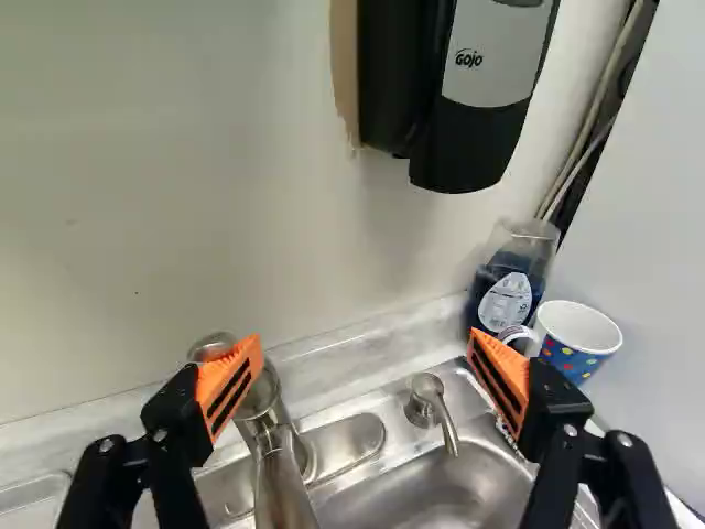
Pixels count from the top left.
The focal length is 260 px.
depth check: the spot at pixel (x=88, y=315) beyond the faucet @ (x=277, y=475)? Yes or no? yes
Say the depth of the spot at pixel (x=456, y=115). (Unit: inches) Reply in plain English. Along the camera's viewing axis, the spot at pixel (x=456, y=115) is 6.9in out.
Camera-to-spot at pixel (x=463, y=72) range in inches? Reply in plain English. The spot at pixel (x=463, y=72) lies at roughly 6.3in from the camera.
I'd like the distance from the camera to the spot at pixel (x=451, y=142). (Unit: inches) Reply in plain English. Looking through the camera, the spot at pixel (x=451, y=142) is about 7.3in away.
Given the spot at pixel (x=484, y=378) and the spot at pixel (x=277, y=315), return the one closer to the camera. Reply in plain English. In the depth comparison of the spot at pixel (x=484, y=378) and the spot at pixel (x=277, y=315), the closer one is the spot at pixel (x=484, y=378).
please estimate depth for the spot at pixel (x=484, y=494)
(Unit: inches) Reply in plain English. The spot at pixel (x=484, y=494) sits 12.6in from the camera.
